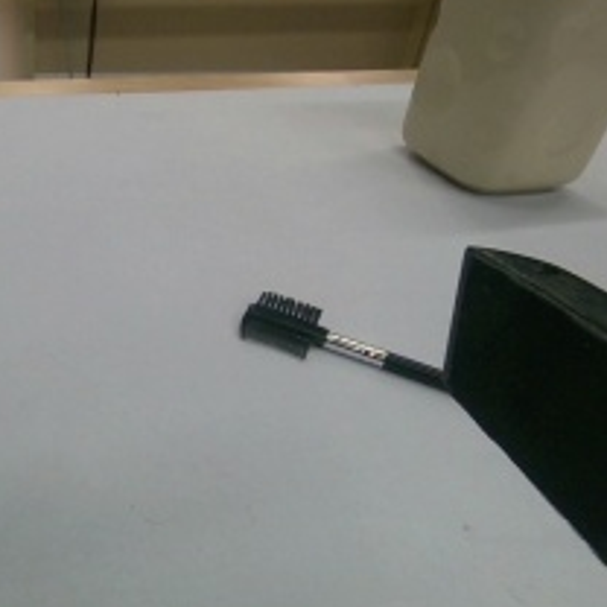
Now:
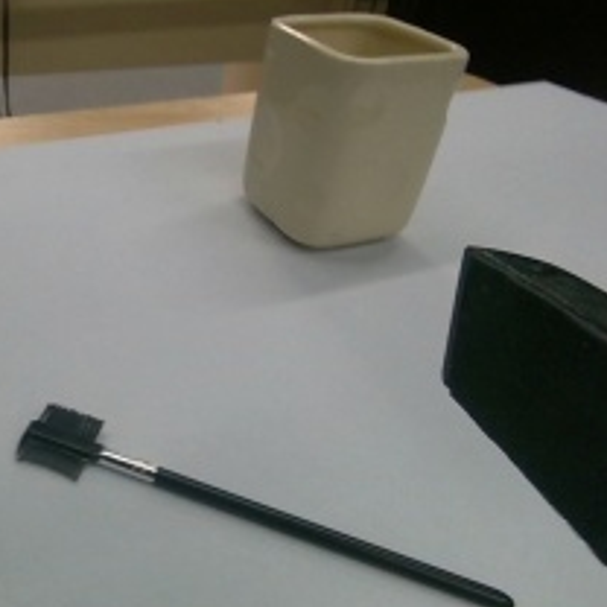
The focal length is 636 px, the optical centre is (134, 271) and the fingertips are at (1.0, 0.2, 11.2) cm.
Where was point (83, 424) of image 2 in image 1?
[302, 311]
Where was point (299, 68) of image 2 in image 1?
[492, 2]
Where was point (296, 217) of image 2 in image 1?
[467, 160]
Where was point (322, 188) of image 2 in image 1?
[505, 127]
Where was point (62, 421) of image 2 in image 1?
[281, 306]
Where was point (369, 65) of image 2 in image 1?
out of view
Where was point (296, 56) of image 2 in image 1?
out of view
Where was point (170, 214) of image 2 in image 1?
[331, 157]
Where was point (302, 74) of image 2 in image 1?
[495, 8]
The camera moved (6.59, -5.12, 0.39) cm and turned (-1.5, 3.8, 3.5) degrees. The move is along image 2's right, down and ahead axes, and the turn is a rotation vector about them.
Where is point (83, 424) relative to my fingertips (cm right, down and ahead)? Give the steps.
Same point in image 1: (302, 311)
Lens distortion: small
Corrected for the turn = (302, 311) rotated by (1.5, -3.8, -3.5) degrees = (259, 285)
Shift in x = 259 - 83 = 176 px
Pixels from centre = 259 - 134 = 125 px
Depth = (focal length * move right - pixels from centre * move ahead) / shift = (636 * 6.59 - 125 * 0.39) / 176 = (4191.24 - 48.75) / 176 = 4142.49 / 176 = 23.5 cm
Right of the camera = (x - centre x) * depth / focal length = (83 - 134) * 23.5 / 636 = -1.9 cm
Down from the camera = (y - centre y) * depth / focal length = (424 - 271) * 23.5 / 636 = 5.7 cm
From the fingertips = (right, down, depth) - fingertips = (-1.9, 5.7, 23.5) - (1.0, 0.2, 11.2) = (-2.9, 5.5, 12.3) cm
Between the fingers? no
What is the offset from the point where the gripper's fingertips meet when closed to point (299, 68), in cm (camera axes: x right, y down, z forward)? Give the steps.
Same point in image 1: (492, 2)
Lens distortion: small
Corrected for the turn = (492, 2) rotated by (1.5, -3.8, -3.5) degrees = (425, -28)
Shift in x = 425 - 299 = 126 px
Pixels from centre = 425 - 134 = 291 px
Depth = (focal length * move right - pixels from centre * move ahead) / shift = (636 * 6.59 - 291 * 0.39) / 126 = (4191.24 - 113.49) / 126 = 4077.75 / 126 = 32.4 cm
Right of the camera = (x - centre x) * depth / focal length = (299 - 134) * 32.4 / 636 = 8.4 cm
Down from the camera = (y - centre y) * depth / focal length = (68 - 271) * 32.4 / 636 = -10.3 cm
From the fingertips = (right, down, depth) - fingertips = (8.4, -10.3, 32.4) - (1.0, 0.2, 11.2) = (7.4, -10.5, 21.2) cm
Between the fingers? no
